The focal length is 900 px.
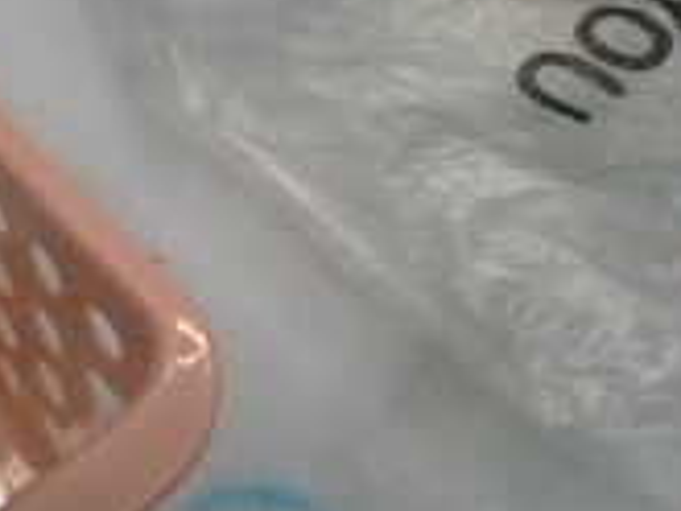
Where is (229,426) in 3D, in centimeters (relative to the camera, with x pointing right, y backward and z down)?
(-2.5, -19.8, 3.7)

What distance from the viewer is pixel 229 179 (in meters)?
0.241

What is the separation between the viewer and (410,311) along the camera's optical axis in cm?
22.4

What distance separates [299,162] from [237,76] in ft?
0.127

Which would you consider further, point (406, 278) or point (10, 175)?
point (406, 278)

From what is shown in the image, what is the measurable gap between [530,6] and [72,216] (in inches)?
9.06

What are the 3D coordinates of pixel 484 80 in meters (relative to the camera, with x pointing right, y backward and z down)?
(0.044, -0.283, -0.055)

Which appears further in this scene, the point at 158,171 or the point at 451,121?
the point at 451,121

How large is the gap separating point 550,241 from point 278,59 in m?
0.097

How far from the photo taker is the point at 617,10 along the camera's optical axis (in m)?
0.316

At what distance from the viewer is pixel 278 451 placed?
0.645 ft

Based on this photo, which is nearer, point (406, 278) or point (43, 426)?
point (43, 426)

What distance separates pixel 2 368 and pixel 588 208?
0.529 ft

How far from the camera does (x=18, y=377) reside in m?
0.167

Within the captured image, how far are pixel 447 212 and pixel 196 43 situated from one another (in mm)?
96

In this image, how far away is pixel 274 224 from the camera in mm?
235

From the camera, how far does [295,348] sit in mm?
213

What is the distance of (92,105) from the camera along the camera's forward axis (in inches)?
9.89

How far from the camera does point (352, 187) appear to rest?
24.7cm

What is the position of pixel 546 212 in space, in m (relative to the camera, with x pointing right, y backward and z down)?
(0.055, -0.252, -0.012)

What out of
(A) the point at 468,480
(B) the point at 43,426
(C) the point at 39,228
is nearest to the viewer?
(C) the point at 39,228

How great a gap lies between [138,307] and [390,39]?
19.5 cm

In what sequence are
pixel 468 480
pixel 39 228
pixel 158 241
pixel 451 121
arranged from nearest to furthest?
pixel 39 228
pixel 468 480
pixel 158 241
pixel 451 121
